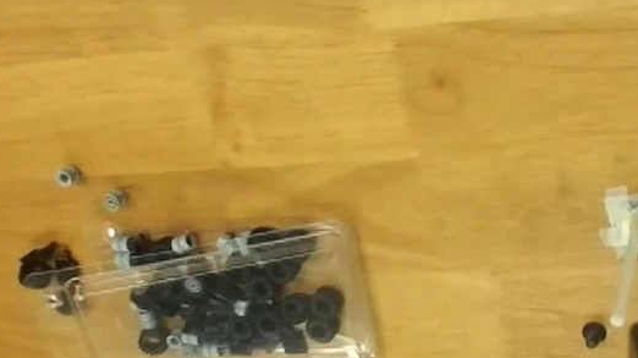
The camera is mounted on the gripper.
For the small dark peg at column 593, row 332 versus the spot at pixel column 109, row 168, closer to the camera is the small dark peg at column 593, row 332.
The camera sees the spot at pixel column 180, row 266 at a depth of 62.6 centimetres.
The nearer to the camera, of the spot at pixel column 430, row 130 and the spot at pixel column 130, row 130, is the spot at pixel column 430, row 130.
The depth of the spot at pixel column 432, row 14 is 50.6 centimetres.
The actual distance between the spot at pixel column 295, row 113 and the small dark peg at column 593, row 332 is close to 22.8 centimetres.
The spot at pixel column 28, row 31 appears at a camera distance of 62.1 centimetres.
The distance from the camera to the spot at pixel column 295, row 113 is 56.5 centimetres.
